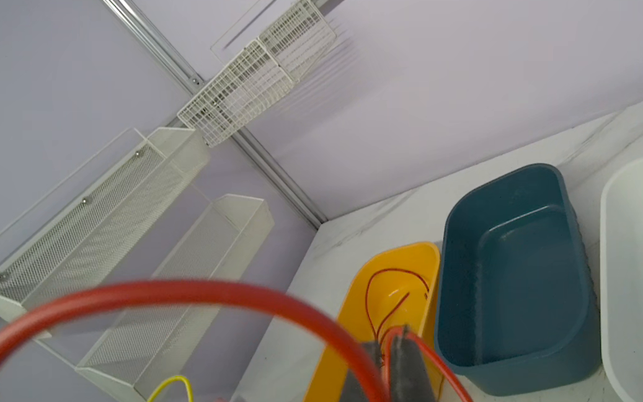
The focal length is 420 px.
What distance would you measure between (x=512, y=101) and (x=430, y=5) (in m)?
0.203

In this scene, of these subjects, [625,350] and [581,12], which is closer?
[625,350]

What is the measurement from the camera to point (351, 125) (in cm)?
83.4

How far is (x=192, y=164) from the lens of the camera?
76.0 centimetres

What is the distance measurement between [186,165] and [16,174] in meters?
0.244

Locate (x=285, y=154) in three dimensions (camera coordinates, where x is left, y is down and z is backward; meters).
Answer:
(0.076, -0.106, -0.984)

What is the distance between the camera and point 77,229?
74.3 cm

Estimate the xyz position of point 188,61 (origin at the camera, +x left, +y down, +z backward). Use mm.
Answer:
(278, -283, -905)

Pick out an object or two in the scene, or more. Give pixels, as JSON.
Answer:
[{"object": "red cable", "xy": [181, 293]}]

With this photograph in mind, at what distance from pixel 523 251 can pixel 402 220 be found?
11.23 inches

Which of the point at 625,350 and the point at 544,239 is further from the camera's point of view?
the point at 544,239

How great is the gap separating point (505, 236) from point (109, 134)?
2.300 feet

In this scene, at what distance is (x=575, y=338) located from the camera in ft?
1.114

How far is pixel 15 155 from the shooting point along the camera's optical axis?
2.392ft

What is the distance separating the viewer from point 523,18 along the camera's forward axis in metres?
0.539

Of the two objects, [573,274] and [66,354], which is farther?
[66,354]

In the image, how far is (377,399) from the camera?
7.6 cm

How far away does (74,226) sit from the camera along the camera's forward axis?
0.742m
